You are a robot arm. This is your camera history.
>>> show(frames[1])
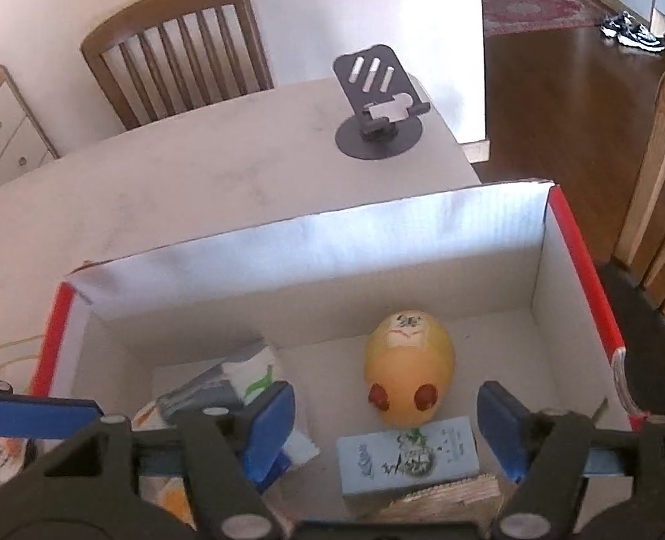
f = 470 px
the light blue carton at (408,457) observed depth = 21.7 centimeters.
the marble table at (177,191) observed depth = 45.3 centimeters.
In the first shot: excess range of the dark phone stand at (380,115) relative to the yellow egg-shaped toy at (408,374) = 16.4 centimeters.
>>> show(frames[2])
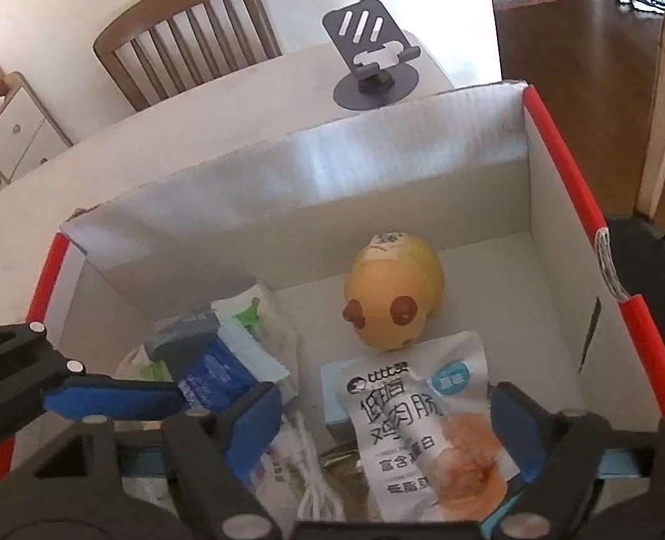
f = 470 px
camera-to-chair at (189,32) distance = 107.3 centimeters.
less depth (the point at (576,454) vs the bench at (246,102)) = The point at (576,454).
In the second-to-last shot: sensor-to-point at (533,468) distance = 6.9 centimeters.
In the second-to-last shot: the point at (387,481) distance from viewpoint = 21.2 centimeters.
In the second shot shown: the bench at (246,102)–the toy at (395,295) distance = 36.1 centimeters.
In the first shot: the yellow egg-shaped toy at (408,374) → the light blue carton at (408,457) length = 4.4 centimeters.
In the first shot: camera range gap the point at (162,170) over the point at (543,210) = 26.3 centimeters.
